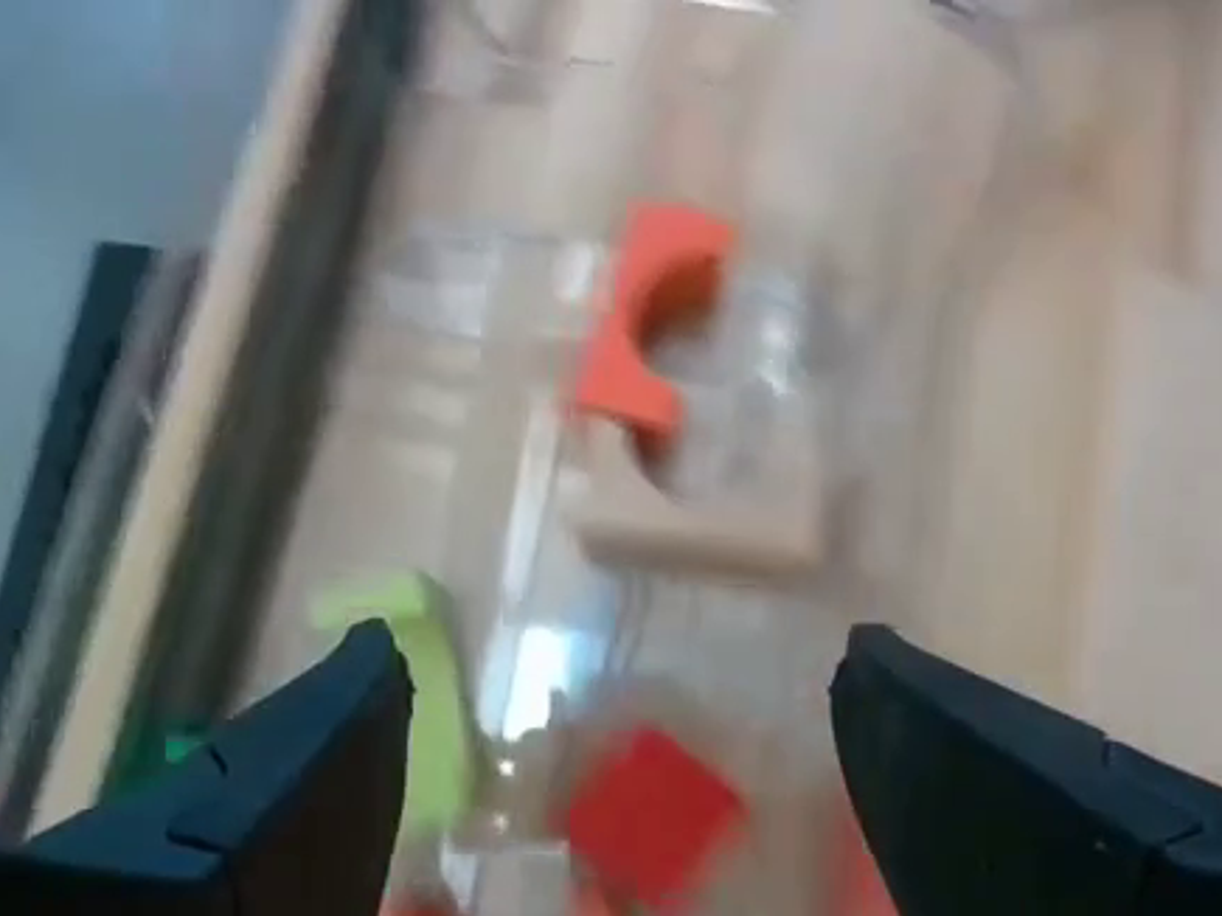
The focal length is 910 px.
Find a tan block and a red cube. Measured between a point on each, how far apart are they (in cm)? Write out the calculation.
Tan block: at (709, 521), depth ~ 22.1 cm
Red cube: at (653, 816), depth ~ 18.3 cm
Offset across the image ~ 6.2 cm
Depth offset = 22.1 - 18.3 = 3.8 cm
Straight-line distance = sqrt(offset across the image**2 + depth offset**2) = sqrt(6.2**2 + 3.8**2) = 7.3 cm
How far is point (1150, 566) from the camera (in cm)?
24.2
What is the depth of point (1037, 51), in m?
0.278
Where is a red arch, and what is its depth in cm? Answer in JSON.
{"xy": [644, 296], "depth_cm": 24.0}
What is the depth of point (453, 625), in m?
0.253
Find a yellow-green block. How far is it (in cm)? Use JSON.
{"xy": [436, 726], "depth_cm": 23.4}
